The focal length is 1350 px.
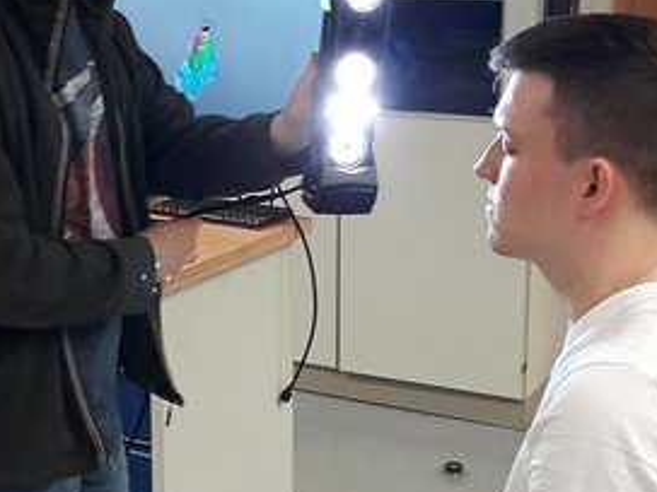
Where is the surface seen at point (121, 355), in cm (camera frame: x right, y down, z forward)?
(-26, 14, 168)

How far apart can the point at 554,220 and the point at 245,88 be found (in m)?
0.94

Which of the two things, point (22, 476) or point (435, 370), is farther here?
point (435, 370)

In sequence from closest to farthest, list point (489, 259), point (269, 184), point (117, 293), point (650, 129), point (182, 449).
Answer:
1. point (650, 129)
2. point (117, 293)
3. point (269, 184)
4. point (182, 449)
5. point (489, 259)

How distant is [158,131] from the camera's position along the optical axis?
1.70 meters

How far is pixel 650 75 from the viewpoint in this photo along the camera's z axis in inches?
45.7

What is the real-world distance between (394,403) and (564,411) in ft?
8.31

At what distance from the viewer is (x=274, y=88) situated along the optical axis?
201cm

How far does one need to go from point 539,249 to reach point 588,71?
164 millimetres

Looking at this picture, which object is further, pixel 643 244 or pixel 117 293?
pixel 117 293

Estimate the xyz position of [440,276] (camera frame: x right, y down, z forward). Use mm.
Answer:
(283, 76, 3392)

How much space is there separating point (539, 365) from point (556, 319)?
18 cm

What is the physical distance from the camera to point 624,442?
1.03m

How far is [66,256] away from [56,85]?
199mm

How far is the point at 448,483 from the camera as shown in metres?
3.09

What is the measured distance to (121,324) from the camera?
163cm

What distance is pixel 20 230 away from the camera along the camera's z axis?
4.42 ft

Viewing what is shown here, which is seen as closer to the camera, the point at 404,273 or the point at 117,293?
the point at 117,293

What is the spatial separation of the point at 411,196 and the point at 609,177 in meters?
2.24

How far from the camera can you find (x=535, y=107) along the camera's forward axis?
46.3 inches

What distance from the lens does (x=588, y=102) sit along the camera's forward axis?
3.78 ft

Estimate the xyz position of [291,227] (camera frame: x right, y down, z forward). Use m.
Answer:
(-0.06, -0.03, 2.29)

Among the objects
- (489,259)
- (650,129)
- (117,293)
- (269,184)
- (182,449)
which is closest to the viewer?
(650,129)
